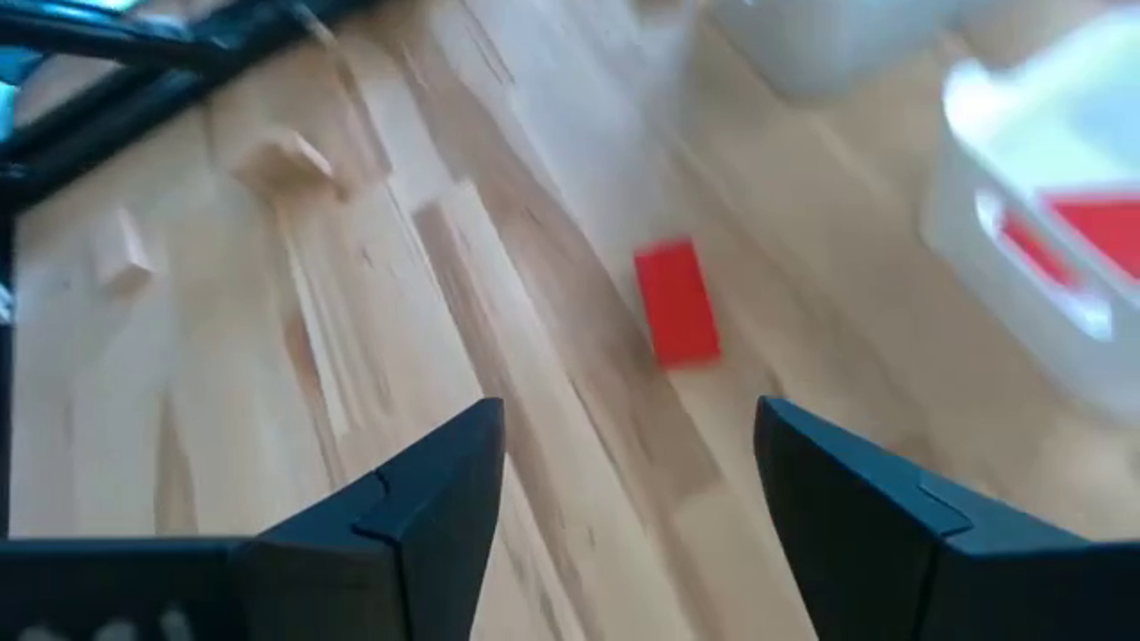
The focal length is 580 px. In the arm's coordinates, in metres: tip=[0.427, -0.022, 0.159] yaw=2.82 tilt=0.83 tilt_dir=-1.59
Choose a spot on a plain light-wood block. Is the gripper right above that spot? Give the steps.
Plain light-wood block: pixel (125, 269)
Spot straight below the gripper: (721, 513)
Gap right in the picture ≈ -0.391 m
Gap up in the picture ≈ 0.168 m
Picture right, in the arm's axes = (cos(yaw), sin(yaw)) = (cos(2.82), sin(2.82)) = (-0.949, 0.316)
Picture up, in the arm's axes = (-sin(yaw), cos(yaw)) = (-0.316, -0.949)
Move = gap right · picture right + gap up · picture up = -0.391 · (-0.949, 0.316) + 0.168 · (-0.316, -0.949) = (0.318, -0.283) m
New position = tip + move = (0.427, -0.022) + (0.318, -0.283) = (0.745, -0.305) m
Distance to move = √(0.318² + (-0.283)²) = 0.426 m
Lined up (within 0.02 m)? 0.426 ≥ 0.02, so no
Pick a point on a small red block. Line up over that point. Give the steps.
Small red block: pixel (679, 310)
Spot straight below the gripper: (721, 513)
Gap right in the picture ≈ -0.010 m
Gap up in the picture ≈ 0.093 m
Picture right, in the arm's axes = (cos(yaw), sin(yaw)) = (cos(2.82), sin(2.82)) = (-0.949, 0.316)
Picture up, in the arm's axes = (-sin(yaw), cos(yaw)) = (-0.316, -0.949)
Move = gap right · picture right + gap up · picture up = -0.010 · (-0.949, 0.316) + 0.093 · (-0.316, -0.949) = (-0.020, -0.091) m
New position = tip + move = (0.427, -0.022) + (-0.020, -0.091) = (0.407, -0.113) m
Distance to move = √((-0.020)² + (-0.091)²) = 0.093 m
Already lined up (within 0.02 m)? 0.093 ≥ 0.02, so no
